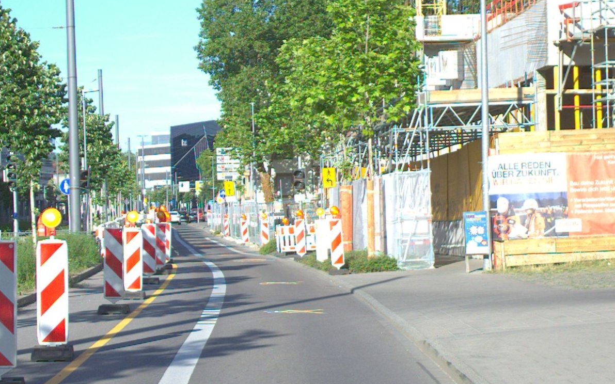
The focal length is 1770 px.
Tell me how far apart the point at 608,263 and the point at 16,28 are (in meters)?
12.6

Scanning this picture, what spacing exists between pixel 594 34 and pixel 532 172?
703 inches

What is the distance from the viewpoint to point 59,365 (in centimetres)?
1779

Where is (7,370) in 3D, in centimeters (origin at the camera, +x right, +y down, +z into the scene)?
(-246, 146, 1451)

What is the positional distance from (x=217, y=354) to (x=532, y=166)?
1819cm

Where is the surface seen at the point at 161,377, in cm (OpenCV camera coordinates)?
(-135, 171, 1638)

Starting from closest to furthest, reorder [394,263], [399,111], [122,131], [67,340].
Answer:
[67,340] < [394,263] < [399,111] < [122,131]

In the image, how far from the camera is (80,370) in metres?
16.8

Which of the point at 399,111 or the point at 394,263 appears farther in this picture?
the point at 399,111

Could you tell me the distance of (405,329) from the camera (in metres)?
22.8

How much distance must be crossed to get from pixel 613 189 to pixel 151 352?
18.8m

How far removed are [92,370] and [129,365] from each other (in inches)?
32.5

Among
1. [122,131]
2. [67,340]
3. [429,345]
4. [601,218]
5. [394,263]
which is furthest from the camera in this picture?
[122,131]

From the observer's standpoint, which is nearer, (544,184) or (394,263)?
(544,184)

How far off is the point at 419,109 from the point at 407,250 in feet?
11.0

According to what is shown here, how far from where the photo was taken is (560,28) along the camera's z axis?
2105 inches

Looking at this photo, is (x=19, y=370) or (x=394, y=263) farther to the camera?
(x=394, y=263)

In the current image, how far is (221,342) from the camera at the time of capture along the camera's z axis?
20768 mm

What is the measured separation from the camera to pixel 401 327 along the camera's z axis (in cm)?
2334

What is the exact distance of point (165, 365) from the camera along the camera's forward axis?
17620mm

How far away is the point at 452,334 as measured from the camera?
20726mm

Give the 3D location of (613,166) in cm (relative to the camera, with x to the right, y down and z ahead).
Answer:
(624, -52, 3608)

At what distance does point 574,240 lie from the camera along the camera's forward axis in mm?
36081
